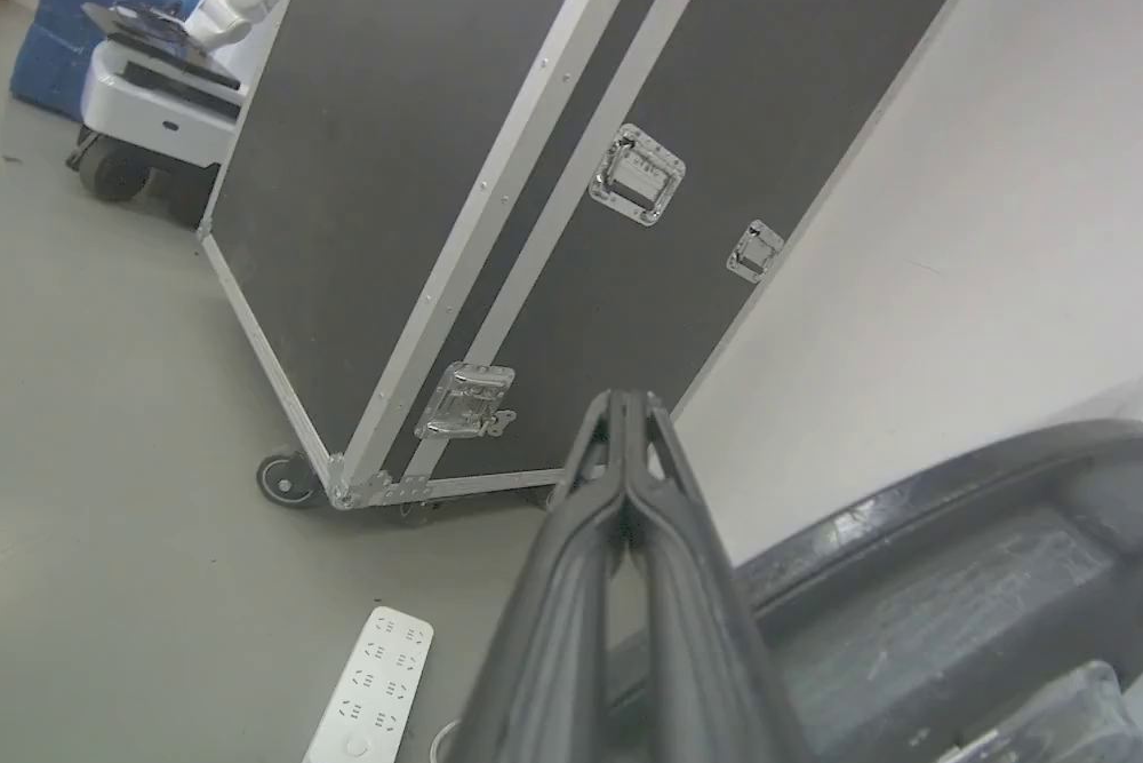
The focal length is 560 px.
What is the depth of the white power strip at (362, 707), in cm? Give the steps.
True span ≈ 9.7 cm
Opposite edges: (331, 695), (405, 725)
Apparent span = sqrt((405 - 331)^2 + (725 - 695)^2) = 80 px
Distance = focal length * true span / apparent span = 560 * 9.7 / 80 = 67.9 cm
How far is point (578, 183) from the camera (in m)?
0.73
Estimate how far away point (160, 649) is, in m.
0.64
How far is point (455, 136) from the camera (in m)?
0.72
